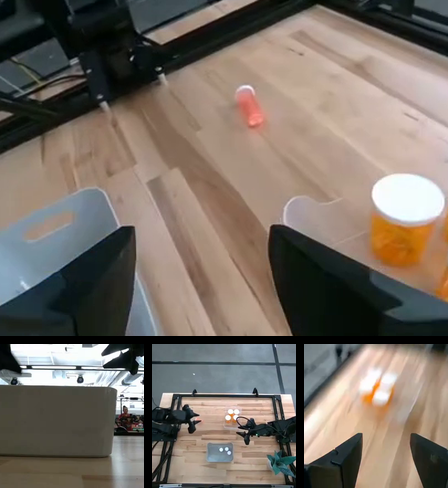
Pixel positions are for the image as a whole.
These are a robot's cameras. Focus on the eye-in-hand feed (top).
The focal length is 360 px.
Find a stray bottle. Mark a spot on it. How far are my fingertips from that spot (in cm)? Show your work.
Where the fingertips would meet: pixel (209, 237), depth: about 10.9 cm
Stray bottle: pixel (250, 105), depth: about 46.5 cm
Ahead = object depth - fingertip depth = 46.5 - 10.9 = 35.6 cm
Right of the fingertips: about 8.8 cm
Down from the fingertips: about -11.1 cm
Total distance = sqrt(ahead^2 + right^2 + down^2) = sqrt(35.6^2 + 8.8^2 + (-11.1)^2) = 38.3 cm
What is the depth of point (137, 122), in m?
0.543
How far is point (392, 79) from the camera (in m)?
0.448
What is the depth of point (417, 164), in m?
0.354
